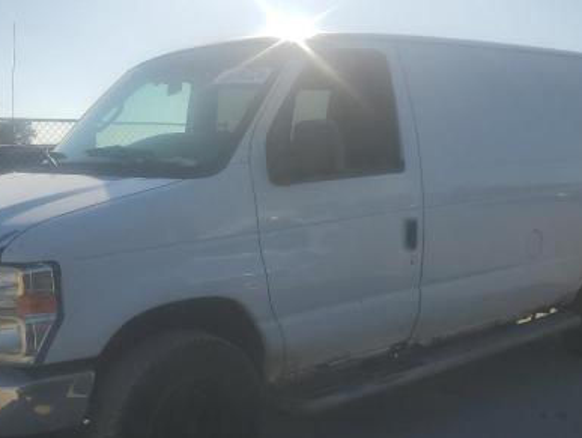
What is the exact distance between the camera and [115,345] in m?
3.17

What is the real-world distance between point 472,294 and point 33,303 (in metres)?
2.69

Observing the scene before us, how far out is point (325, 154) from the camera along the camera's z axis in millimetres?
3634

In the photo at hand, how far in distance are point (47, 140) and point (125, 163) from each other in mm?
5388

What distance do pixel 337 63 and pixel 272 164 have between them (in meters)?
0.81

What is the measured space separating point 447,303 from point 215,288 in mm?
1672

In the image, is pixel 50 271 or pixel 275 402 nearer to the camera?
pixel 50 271

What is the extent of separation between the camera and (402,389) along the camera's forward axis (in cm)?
525

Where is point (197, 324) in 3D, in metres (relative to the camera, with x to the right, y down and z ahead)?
(-0.43, 0.49, 3.44)

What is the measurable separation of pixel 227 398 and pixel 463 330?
6.14ft

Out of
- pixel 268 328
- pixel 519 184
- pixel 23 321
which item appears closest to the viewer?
pixel 23 321

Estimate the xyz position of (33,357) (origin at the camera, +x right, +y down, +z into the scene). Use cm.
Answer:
(-100, 54, 287)

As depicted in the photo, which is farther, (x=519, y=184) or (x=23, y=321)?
(x=519, y=184)

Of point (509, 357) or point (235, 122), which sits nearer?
point (235, 122)

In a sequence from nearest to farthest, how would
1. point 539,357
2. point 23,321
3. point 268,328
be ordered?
point 23,321
point 268,328
point 539,357

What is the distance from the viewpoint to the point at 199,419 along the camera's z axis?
336 cm

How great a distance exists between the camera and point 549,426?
4591 millimetres

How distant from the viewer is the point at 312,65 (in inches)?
154

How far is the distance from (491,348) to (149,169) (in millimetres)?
2495

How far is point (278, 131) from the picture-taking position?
11.9 ft

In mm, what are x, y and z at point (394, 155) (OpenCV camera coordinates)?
(560, -339, 4131)

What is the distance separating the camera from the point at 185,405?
10.8 ft

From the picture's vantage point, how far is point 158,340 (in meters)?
3.20
